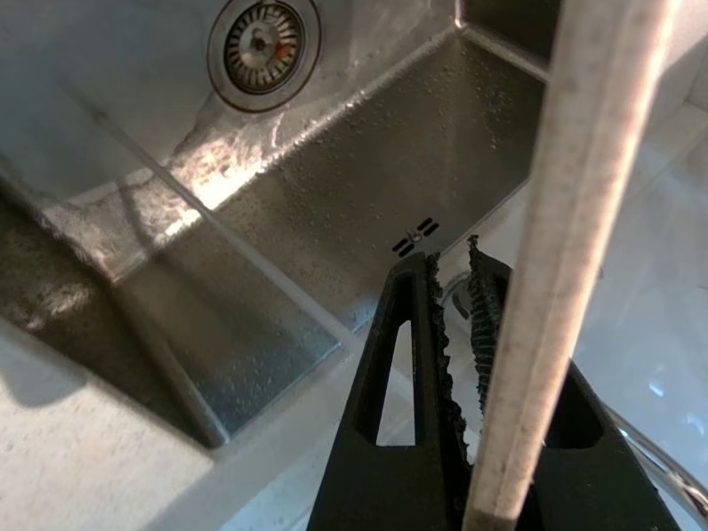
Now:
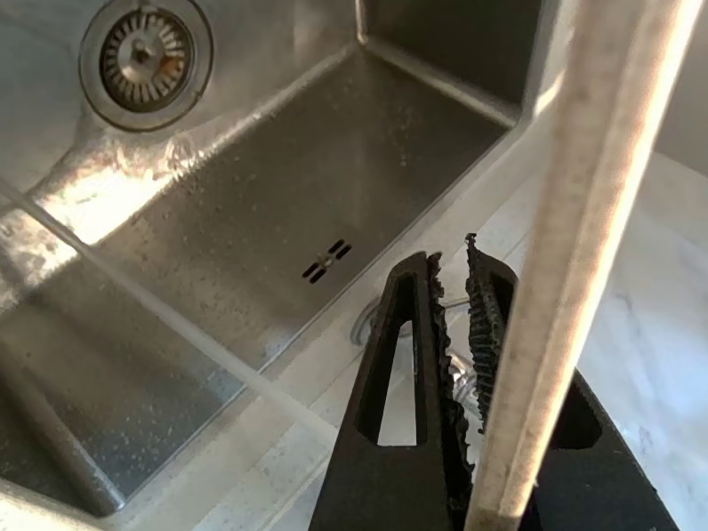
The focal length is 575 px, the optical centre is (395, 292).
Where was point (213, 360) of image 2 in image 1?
[309, 321]
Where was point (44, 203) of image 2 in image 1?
[176, 174]
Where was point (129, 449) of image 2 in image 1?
[234, 394]
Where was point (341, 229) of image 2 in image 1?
[430, 207]
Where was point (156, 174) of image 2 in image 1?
[266, 151]
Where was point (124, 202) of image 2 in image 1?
[238, 175]
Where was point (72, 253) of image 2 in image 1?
[194, 218]
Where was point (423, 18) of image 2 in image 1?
[521, 4]
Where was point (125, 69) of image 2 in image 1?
[245, 56]
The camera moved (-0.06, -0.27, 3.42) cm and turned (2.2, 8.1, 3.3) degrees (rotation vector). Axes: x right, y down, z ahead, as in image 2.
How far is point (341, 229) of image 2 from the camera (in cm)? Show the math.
In image 1: (430, 207)
Lens distortion: small
Without the rotation = (430, 207) rotated by (-2.2, -8.1, -3.3) degrees = (344, 230)
Shift in x = 344 - 341 = 3 px, too small to triangulate
Depth by eye ≈ 51.1 cm
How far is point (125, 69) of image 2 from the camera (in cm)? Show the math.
In image 1: (245, 56)
Lens distortion: small
Without the rotation = (245, 56) rotated by (-2.2, -8.1, -3.3) degrees = (144, 82)
Shift in x = 144 - 125 = 19 px
Pixels from centre = 144 - 395 = -251 px
Depth = (focal length * move right - pixels from centre * move ahead) / shift = (575 * (-0.06) - (-251) * 3.42) / 19 = (-34.5 - (-858.42)) / 19 = 823.92 / 19 = 43.4 cm
